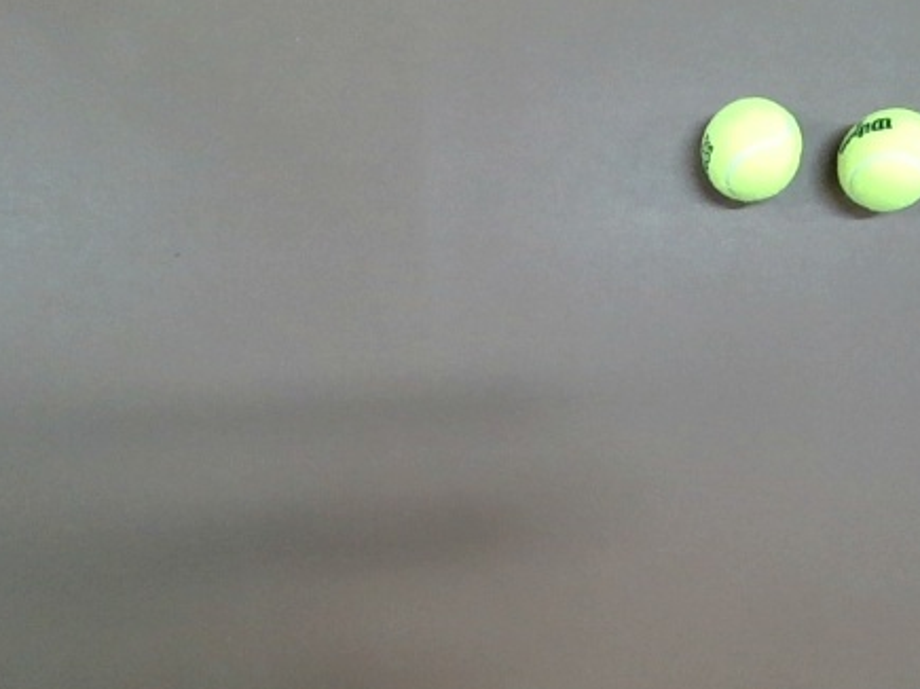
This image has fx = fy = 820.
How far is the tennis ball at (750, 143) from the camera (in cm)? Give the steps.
Physical size ≈ 6.7 cm
Endpoints: (750, 98), (750, 201)
Apparent size = 201 − 98 = 103 px
Depth = focal length × physical size / apparent size = 820 × 6.7 / 103 = 53.3 cm
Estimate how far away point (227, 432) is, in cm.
63.4
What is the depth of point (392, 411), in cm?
63.0
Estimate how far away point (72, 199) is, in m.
0.60
